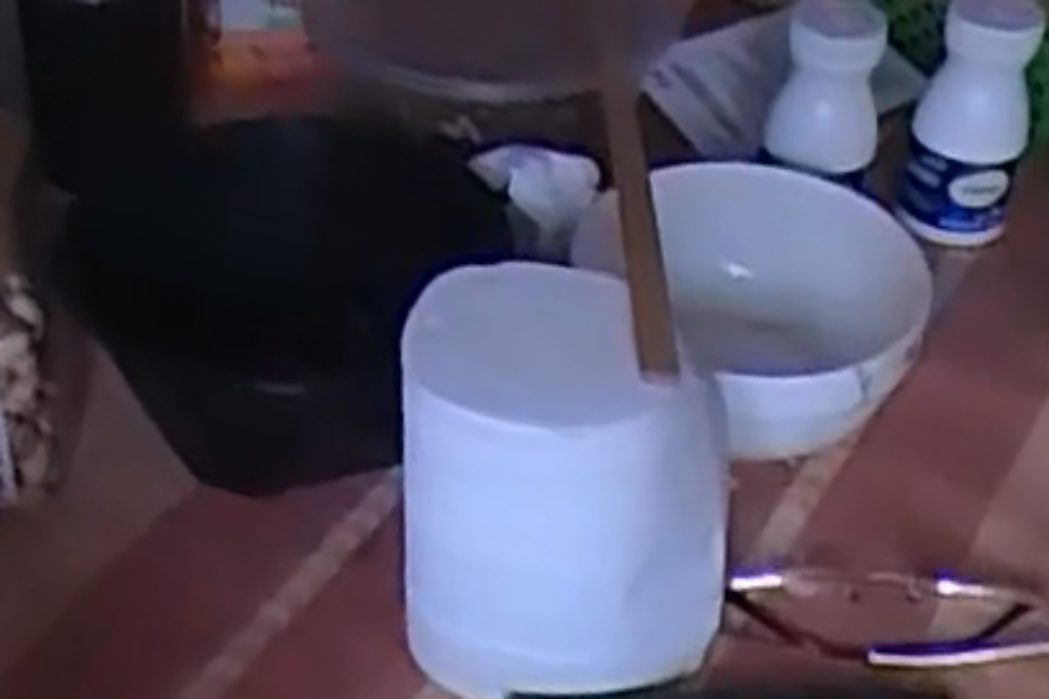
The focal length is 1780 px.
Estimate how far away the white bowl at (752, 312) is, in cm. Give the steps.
Edges: (654, 169), (864, 422)
True size ≈ 13.0 cm
Size in pixels = √((864 - 654)² + (422 - 169)²) = 329 px
Distance = focal length × true size / size in pixels = 1780 × 13.0 / 329 = 70.3 cm
